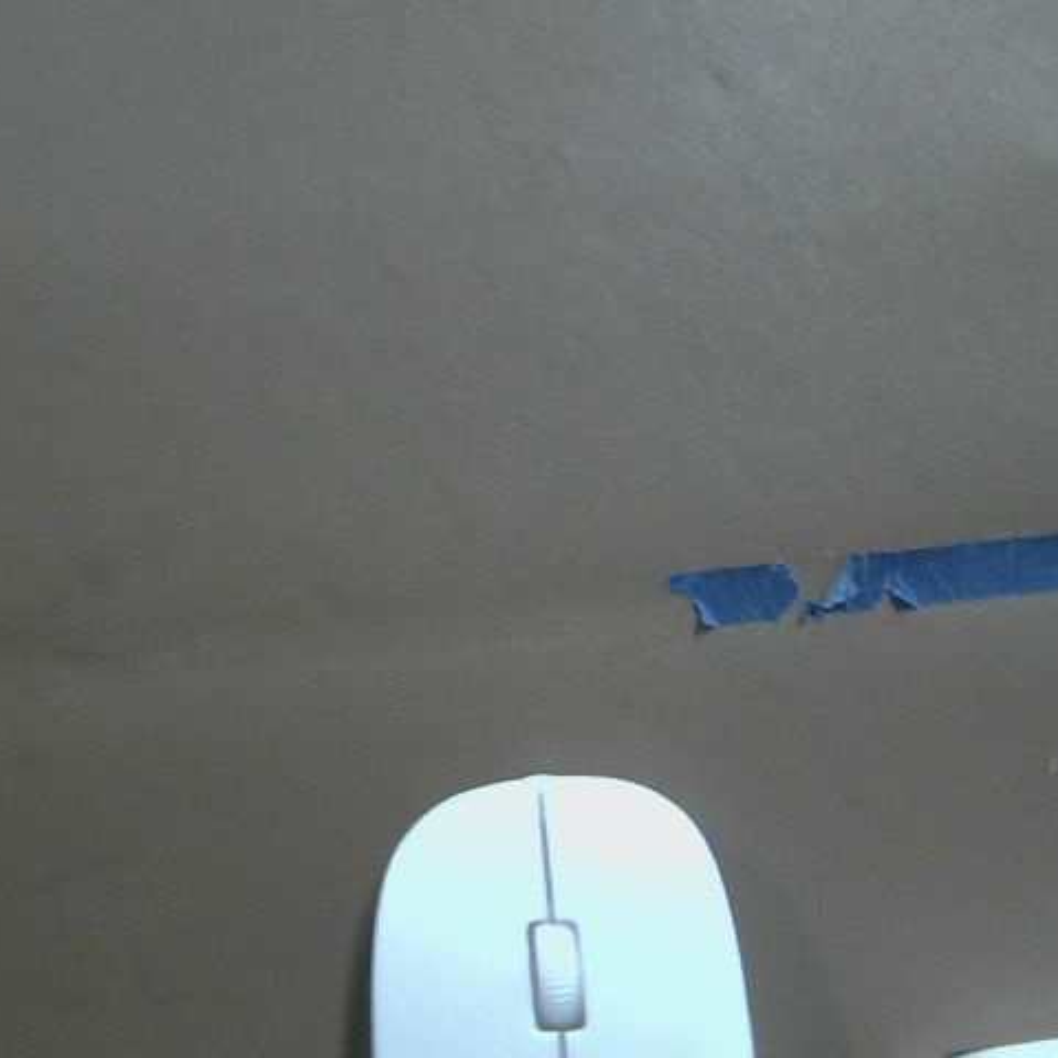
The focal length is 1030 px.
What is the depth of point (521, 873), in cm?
16.7
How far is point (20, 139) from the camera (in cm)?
18.3
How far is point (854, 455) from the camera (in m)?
0.18
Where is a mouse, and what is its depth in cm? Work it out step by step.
Pixel: (554, 920)
Endpoints: (375, 916), (732, 916)
Size in pixels = 732 - 375 = 357 px
Physical size ≈ 5.8 cm
Depth = focal length × physical size / size in pixels = 1030 × 5.8 / 357 = 16.7 cm
